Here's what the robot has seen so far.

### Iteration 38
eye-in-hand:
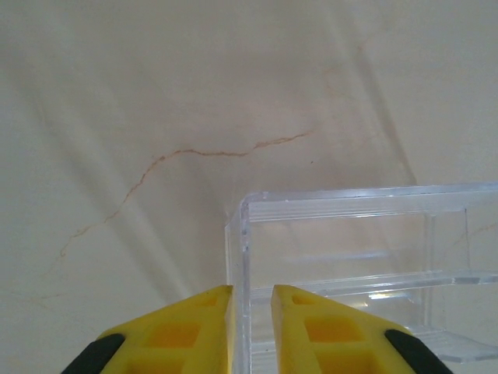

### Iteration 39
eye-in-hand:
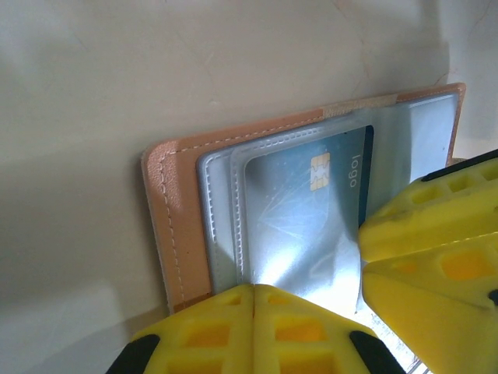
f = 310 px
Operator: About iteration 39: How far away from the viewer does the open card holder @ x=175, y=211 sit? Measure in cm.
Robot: 7.5
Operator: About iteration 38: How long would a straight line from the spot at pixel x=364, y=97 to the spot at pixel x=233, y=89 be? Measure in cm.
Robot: 6.4
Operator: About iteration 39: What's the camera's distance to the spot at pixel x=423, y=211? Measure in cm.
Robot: 10.7
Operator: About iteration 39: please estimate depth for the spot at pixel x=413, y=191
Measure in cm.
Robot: 12.0
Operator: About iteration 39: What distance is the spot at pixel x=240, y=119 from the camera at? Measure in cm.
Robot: 8.5
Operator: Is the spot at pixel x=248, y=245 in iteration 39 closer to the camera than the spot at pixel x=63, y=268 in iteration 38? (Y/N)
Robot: Y.
